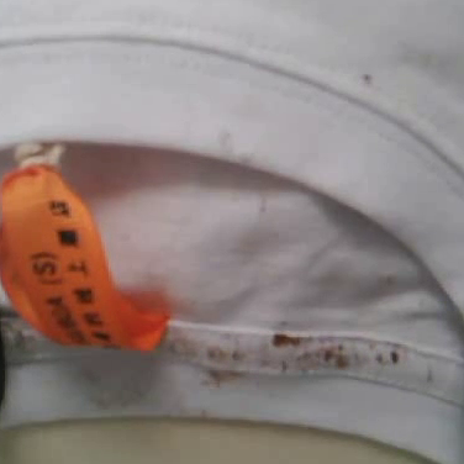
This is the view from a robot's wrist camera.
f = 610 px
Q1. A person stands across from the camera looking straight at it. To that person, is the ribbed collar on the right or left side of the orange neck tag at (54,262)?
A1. left

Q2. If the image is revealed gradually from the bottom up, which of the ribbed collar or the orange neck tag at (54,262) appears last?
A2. the ribbed collar

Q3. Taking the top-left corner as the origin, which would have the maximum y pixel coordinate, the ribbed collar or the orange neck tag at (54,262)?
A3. the orange neck tag

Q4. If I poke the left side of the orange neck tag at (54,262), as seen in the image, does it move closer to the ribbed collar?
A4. yes

